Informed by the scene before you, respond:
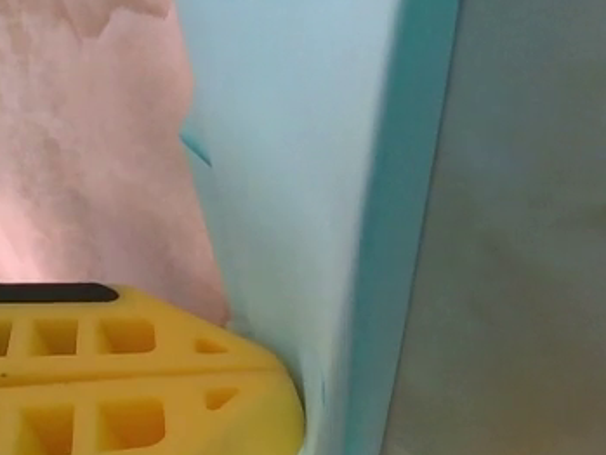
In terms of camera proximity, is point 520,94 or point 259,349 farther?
point 259,349

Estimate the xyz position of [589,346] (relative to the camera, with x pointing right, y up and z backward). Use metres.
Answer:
(0.031, -0.013, -0.073)

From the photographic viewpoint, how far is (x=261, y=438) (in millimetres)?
105

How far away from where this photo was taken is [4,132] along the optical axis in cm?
19.1

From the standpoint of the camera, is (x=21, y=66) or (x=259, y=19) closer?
(x=259, y=19)

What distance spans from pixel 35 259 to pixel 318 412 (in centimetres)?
12.3

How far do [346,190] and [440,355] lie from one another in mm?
25

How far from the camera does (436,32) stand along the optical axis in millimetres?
76

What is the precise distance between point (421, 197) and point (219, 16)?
44 millimetres

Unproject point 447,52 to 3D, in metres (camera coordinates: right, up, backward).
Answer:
(0.016, 0.019, -0.076)

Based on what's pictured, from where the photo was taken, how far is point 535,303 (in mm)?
77

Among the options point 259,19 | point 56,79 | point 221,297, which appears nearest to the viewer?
point 259,19

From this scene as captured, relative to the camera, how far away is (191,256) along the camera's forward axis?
0.132 metres

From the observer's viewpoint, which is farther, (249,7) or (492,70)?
(249,7)

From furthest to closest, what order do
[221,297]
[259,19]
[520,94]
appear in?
[221,297] > [259,19] > [520,94]

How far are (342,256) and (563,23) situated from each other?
44mm

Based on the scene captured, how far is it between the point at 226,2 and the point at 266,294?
4.6 centimetres

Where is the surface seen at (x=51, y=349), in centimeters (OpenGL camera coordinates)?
(-4.2, -2.1, -11.4)

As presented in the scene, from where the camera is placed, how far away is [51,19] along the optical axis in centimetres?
14.9

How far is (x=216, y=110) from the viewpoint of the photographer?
0.112m

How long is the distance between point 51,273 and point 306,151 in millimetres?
124

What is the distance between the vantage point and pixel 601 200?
0.223 feet

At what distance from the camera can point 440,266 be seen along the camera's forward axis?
8.6 centimetres
